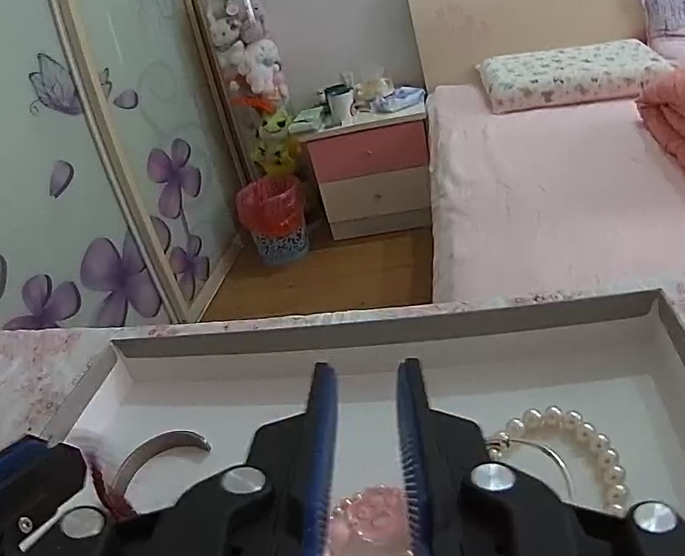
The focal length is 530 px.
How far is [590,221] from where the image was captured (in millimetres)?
941

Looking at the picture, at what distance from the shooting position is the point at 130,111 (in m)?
1.551

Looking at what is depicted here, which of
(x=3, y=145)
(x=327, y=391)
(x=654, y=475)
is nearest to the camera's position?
(x=327, y=391)

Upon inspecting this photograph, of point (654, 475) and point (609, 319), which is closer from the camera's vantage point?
point (654, 475)

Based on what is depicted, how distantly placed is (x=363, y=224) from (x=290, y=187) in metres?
0.317

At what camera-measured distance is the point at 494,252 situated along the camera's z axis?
3.091 ft

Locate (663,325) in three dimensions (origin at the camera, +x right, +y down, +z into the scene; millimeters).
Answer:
(157, 25, 225)

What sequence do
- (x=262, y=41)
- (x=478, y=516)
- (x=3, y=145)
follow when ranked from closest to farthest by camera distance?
(x=478, y=516) < (x=3, y=145) < (x=262, y=41)

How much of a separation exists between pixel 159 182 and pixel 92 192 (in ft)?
1.115

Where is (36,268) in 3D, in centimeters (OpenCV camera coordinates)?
(-75.7, -1.3, 115.3)

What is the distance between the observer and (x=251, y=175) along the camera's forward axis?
2.365 metres

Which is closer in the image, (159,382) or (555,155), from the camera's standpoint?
(159,382)

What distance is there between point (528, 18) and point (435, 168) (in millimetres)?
887

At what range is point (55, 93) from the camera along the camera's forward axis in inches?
48.65

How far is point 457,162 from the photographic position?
1.329m

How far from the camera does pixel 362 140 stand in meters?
1.844

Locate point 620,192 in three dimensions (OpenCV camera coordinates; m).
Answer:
(0.585, -0.175, 0.998)

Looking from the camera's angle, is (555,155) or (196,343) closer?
(196,343)

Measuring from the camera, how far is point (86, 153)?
1366 mm

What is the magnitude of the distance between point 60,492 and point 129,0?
6.023 feet

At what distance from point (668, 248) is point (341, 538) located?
33.47 inches

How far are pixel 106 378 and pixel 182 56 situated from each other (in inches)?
74.93

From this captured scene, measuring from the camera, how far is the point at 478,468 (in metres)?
0.078
